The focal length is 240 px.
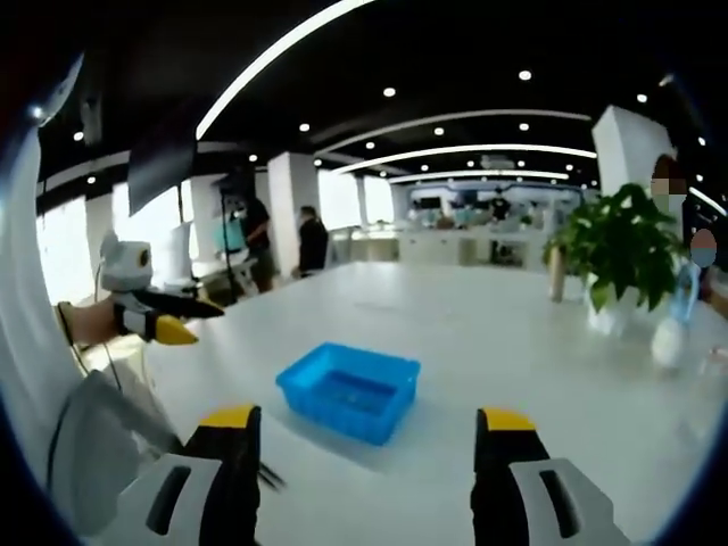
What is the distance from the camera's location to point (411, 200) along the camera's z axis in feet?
17.699

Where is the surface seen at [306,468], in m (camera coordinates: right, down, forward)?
(-0.068, 0.198, 0.216)

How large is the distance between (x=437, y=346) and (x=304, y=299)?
52.3 centimetres

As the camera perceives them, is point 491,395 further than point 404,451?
Yes

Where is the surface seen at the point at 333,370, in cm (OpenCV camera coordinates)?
(-5.6, 13.2, 39.9)

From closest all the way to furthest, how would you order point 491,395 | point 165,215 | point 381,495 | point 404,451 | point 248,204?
1. point 381,495
2. point 404,451
3. point 491,395
4. point 248,204
5. point 165,215

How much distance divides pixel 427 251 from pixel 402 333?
239.6 cm

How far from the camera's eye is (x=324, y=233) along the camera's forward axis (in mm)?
2028

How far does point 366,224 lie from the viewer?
516.9cm

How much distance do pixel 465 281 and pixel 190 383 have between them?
905mm

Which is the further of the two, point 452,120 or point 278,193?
point 278,193

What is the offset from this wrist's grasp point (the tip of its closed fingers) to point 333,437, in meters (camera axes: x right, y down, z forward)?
(-0.045, 0.118, 0.138)

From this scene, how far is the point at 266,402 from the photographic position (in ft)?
1.080

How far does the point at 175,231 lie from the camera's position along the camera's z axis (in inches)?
29.76

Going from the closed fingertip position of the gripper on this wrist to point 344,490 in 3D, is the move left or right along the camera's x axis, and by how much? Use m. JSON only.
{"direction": "left", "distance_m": 0.027}

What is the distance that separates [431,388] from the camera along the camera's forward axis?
1.106 feet

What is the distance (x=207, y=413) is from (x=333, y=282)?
0.764 meters

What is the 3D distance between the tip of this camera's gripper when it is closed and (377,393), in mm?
232

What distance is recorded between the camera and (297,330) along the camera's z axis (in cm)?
58.1

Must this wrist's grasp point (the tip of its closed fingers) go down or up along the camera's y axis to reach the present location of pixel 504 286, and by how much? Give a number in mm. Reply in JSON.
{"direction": "up", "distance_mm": 89}

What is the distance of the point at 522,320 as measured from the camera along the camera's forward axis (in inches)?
19.78

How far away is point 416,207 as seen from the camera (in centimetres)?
533.8

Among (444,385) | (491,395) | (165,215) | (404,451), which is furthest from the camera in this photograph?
(165,215)

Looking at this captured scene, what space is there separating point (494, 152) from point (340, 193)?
12.069 feet

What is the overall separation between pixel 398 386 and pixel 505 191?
18.948ft

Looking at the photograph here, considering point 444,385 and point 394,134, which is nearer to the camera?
point 444,385

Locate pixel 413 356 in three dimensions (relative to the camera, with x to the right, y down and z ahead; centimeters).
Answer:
(8.7, 11.6, 43.0)
